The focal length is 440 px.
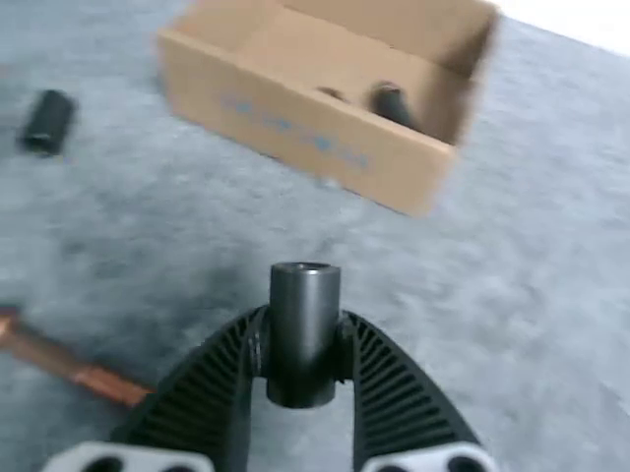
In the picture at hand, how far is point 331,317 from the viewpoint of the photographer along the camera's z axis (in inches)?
4.52

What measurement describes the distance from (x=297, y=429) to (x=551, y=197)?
7.61 inches

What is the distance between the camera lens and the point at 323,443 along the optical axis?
166 mm

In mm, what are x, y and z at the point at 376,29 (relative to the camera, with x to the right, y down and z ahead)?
(35, -147, 315)

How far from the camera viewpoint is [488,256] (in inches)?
8.95

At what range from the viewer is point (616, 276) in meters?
0.232

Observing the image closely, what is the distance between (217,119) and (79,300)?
11.3cm

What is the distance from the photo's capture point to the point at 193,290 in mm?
192

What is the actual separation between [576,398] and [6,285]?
0.241 m

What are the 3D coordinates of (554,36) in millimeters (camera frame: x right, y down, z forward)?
(188, -165, 367)

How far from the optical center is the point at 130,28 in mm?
290

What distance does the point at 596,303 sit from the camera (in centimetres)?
22.0

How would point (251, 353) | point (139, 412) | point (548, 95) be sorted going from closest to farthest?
point (139, 412)
point (251, 353)
point (548, 95)

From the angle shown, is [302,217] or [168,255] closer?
[168,255]

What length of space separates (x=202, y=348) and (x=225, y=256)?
102 millimetres

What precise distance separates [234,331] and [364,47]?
26.2cm

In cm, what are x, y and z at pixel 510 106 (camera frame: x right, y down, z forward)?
(12.5, -8.8, 30.3)

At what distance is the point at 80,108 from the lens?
24.2 centimetres

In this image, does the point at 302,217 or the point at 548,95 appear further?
the point at 548,95

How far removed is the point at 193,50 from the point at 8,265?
0.405 ft

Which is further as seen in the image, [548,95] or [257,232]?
[548,95]

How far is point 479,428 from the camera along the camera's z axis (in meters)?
0.177

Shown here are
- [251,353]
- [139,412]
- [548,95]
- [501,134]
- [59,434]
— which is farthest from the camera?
[548,95]
